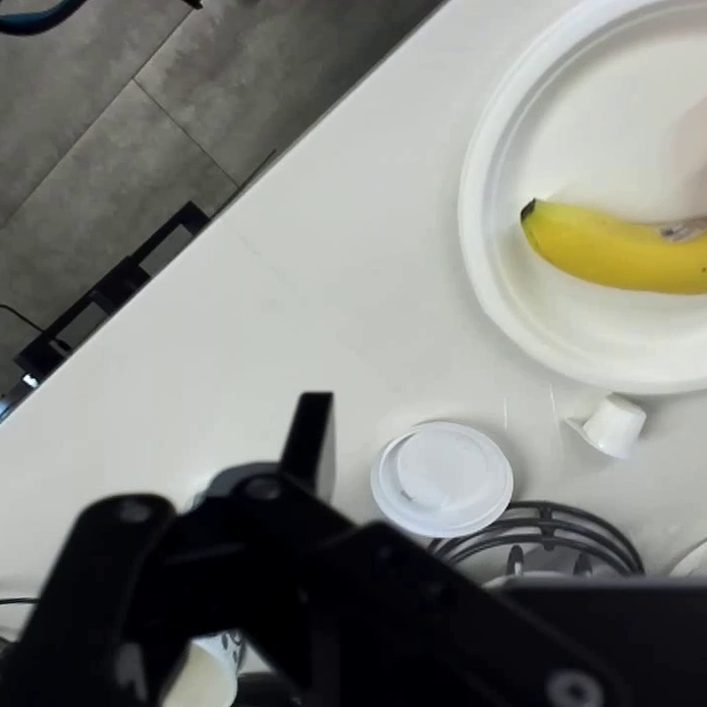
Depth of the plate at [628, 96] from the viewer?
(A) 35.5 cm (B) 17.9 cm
(A) 35.5 cm
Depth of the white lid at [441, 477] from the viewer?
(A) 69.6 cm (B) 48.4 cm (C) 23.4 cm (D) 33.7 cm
(B) 48.4 cm
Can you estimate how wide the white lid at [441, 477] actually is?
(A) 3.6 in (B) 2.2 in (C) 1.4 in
(A) 3.6 in
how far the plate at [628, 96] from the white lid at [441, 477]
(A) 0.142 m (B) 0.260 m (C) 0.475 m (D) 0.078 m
(B) 0.260 m
